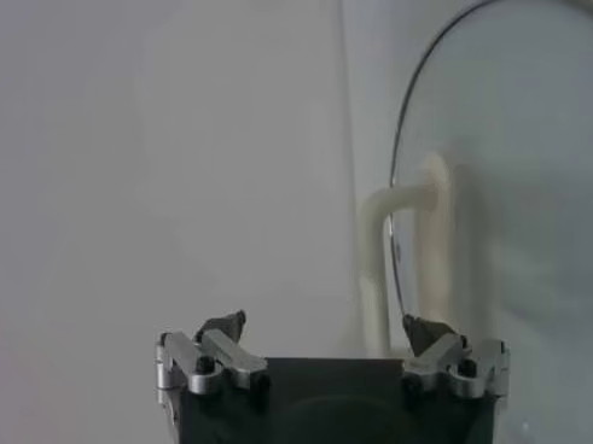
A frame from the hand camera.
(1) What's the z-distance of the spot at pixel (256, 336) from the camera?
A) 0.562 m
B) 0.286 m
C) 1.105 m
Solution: A
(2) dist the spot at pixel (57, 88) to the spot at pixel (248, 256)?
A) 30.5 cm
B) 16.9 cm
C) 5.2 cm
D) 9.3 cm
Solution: A
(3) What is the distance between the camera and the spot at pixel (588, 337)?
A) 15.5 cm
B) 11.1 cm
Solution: A
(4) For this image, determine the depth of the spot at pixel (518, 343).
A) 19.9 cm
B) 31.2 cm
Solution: A
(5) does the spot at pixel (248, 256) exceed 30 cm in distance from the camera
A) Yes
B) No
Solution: A
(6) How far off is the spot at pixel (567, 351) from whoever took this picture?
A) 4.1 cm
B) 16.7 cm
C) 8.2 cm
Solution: B
